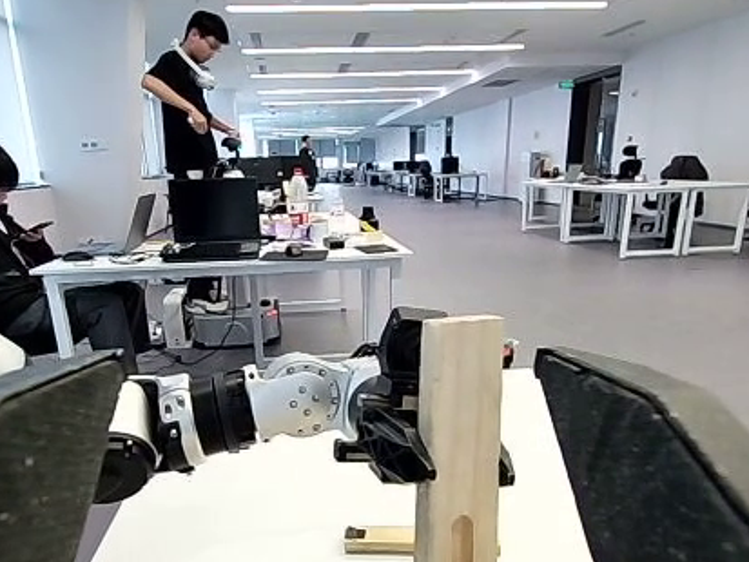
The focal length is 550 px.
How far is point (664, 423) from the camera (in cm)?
6.5
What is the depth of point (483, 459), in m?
0.254
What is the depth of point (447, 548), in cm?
25.4
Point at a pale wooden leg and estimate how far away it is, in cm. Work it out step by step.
Pixel: (461, 381)
Endpoints: (416, 529), (495, 531)
Size in pixels = √((495 − 416)² + (531 − 529)²) = 79 px
Physical size ≈ 3.6 cm
Depth = focal length × physical size ÷ size in pixels = 550 × 3.6 ÷ 79 = 25.1 cm
